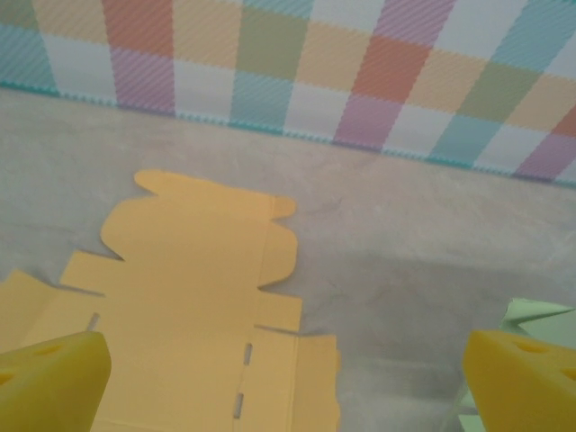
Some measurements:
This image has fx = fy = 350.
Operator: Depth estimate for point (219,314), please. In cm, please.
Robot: Estimated at 35.0 centimeters.
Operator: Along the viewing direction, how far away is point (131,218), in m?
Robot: Roughly 0.400 meters.
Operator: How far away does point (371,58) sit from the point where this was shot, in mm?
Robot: 495 millimeters or so.
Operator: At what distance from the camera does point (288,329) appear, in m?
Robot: Somewhere near 0.355 meters.
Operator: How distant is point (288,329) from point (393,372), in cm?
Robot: Close to 11.2 centimeters.
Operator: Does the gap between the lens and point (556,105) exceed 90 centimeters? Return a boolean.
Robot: false
